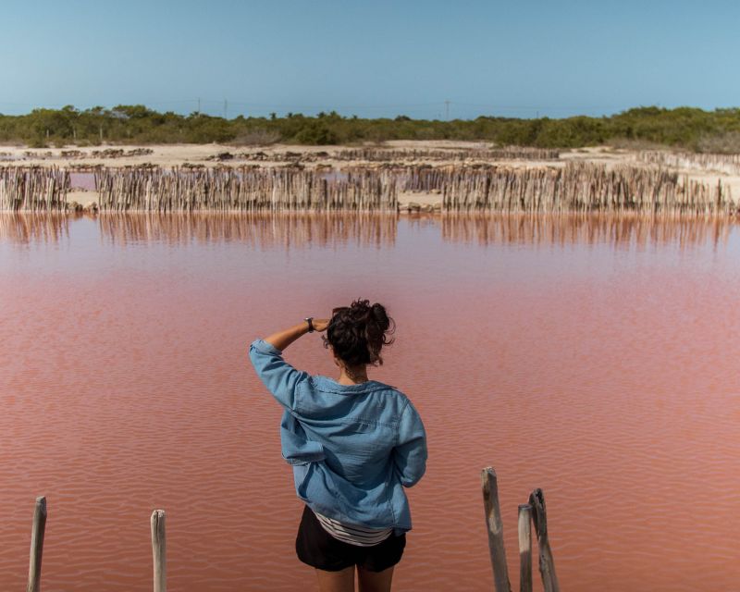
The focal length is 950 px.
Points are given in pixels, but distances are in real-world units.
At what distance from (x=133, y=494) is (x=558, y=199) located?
13.5 meters

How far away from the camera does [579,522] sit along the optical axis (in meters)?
4.29

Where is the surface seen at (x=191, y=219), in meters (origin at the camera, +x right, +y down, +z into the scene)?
(-3.00, -1.28, 15.96)

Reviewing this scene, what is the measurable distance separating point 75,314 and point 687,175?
17.9 meters

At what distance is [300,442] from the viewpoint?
8.32ft

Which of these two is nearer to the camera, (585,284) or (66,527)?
(66,527)

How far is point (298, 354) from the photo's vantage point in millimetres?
7098

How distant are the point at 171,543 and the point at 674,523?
88.3 inches

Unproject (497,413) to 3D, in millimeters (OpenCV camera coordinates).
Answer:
(774, 712, 5777)

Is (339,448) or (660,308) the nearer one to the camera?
(339,448)

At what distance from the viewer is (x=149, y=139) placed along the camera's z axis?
38.8 m

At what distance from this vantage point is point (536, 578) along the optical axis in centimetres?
383

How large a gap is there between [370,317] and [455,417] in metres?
3.38

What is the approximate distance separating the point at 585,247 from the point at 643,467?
28.4ft

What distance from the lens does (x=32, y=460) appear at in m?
4.92

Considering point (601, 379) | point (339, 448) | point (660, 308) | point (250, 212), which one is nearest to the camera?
point (339, 448)

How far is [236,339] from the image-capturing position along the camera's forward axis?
757 cm

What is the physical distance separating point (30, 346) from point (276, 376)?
526 cm

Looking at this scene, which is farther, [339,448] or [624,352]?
[624,352]

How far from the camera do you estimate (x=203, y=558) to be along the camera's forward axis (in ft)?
13.0

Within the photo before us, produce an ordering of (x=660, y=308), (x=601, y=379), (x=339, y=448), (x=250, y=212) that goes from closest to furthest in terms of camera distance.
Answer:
1. (x=339, y=448)
2. (x=601, y=379)
3. (x=660, y=308)
4. (x=250, y=212)

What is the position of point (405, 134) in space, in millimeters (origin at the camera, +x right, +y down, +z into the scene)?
(1799, -8154, 47938)

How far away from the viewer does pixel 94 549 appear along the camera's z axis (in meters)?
3.98
